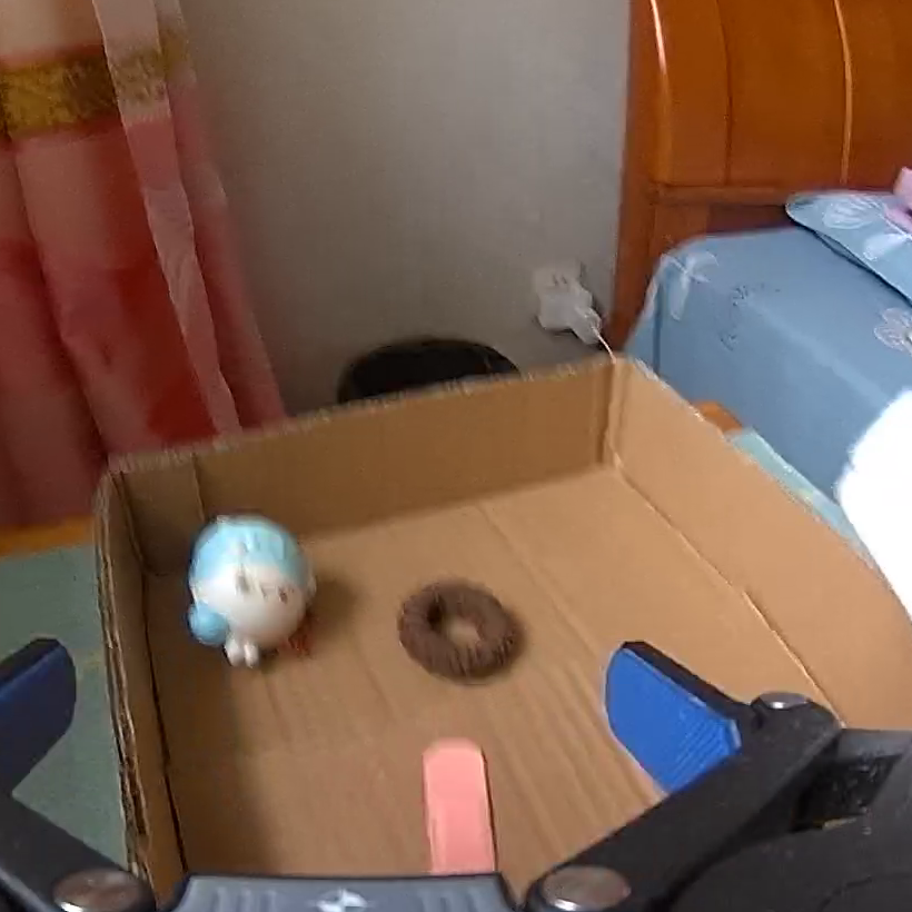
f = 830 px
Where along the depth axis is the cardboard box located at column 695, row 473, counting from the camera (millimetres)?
344 millimetres
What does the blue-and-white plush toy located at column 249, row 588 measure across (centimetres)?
5.0 centimetres
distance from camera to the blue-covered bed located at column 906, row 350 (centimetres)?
77.5 centimetres
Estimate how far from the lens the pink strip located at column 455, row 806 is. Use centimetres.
25.1 centimetres
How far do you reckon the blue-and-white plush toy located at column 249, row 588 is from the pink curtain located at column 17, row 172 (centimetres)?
46.5 centimetres
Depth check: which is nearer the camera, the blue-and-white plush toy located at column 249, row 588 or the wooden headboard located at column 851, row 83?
the blue-and-white plush toy
